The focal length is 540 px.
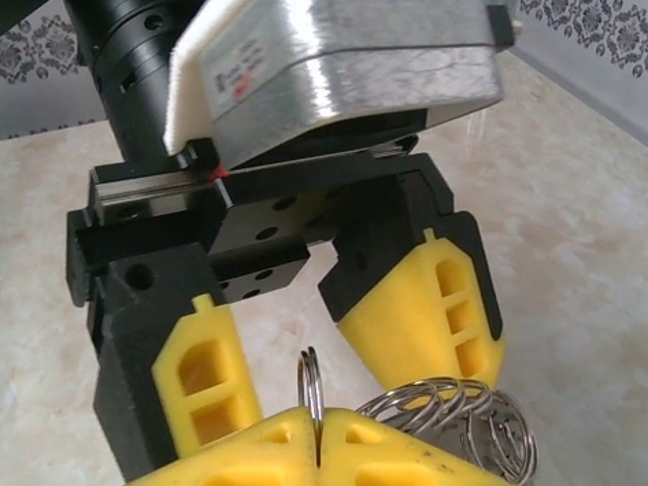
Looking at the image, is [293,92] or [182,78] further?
[182,78]

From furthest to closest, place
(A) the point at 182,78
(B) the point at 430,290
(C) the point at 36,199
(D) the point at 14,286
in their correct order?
1. (C) the point at 36,199
2. (D) the point at 14,286
3. (B) the point at 430,290
4. (A) the point at 182,78

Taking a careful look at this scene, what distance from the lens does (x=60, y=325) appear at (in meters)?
0.415

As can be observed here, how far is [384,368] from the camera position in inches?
6.72

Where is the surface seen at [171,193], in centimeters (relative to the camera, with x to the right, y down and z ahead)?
(-3.6, -1.2, 12.7)

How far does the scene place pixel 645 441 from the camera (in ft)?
1.149

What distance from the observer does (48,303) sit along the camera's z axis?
43.2 centimetres

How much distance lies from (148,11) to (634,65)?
2.106 ft

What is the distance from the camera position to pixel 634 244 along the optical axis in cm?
48.0

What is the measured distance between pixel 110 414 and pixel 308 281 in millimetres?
326

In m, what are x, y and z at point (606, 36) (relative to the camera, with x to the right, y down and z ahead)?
(0.345, -0.253, 0.654)

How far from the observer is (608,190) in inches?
21.02

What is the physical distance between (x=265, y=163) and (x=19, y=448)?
320mm

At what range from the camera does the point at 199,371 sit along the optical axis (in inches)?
4.68

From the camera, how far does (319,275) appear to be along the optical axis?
45.4 cm

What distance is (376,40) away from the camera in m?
0.077

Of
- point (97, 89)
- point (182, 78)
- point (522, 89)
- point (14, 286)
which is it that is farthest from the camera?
point (522, 89)

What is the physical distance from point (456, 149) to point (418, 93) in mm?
526

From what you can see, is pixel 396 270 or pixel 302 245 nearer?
pixel 396 270

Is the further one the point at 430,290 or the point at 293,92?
the point at 430,290

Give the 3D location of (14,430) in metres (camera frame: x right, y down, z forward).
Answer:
(-0.206, 0.125, 0.354)

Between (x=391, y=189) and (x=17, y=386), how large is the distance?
1.136 feet

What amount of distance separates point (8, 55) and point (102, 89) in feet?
1.797
